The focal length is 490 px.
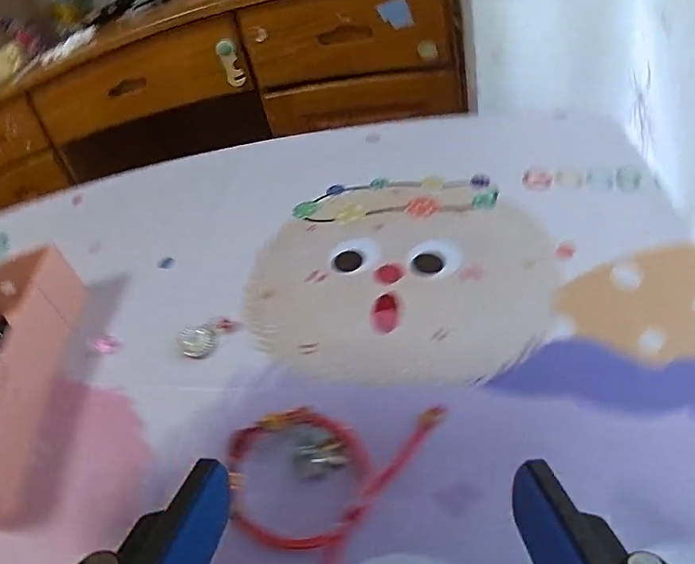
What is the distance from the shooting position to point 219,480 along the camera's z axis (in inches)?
4.00

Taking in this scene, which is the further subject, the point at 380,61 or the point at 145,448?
the point at 380,61

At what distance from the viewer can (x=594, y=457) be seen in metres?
0.169

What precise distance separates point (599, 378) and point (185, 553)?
0.184m

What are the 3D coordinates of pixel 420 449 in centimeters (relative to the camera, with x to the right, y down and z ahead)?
(3.0, 6.8, 18.9)

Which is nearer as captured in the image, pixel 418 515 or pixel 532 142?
pixel 418 515

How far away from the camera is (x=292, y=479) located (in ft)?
0.626

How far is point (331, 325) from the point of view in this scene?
247 millimetres

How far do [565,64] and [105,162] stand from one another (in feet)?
3.315

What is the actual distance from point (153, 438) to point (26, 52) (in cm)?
120.8

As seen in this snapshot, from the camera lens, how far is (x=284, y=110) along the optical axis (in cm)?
83.0

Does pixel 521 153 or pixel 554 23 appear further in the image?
pixel 554 23

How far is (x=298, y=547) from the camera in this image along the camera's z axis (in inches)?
6.63

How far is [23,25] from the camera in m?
1.045

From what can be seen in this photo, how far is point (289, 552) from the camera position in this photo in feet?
0.552

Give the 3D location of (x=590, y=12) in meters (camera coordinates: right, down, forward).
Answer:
(0.202, -0.240, 0.337)

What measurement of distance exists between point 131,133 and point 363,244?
92.8cm
